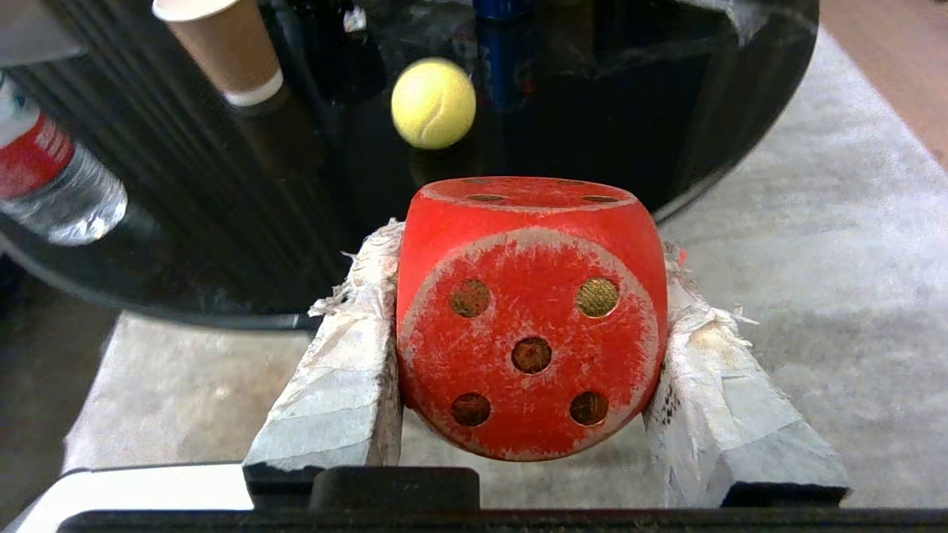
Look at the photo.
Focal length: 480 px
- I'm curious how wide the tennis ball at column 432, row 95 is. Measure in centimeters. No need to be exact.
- About 6 cm, judging by the image.
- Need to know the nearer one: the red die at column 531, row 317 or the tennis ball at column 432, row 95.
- Pretty sure it's the red die.
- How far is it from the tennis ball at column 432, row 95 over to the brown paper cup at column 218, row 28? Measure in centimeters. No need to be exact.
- Around 20 cm, point to point.
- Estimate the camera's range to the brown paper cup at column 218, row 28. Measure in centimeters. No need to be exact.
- The camera is 39 cm from the brown paper cup at column 218, row 28.
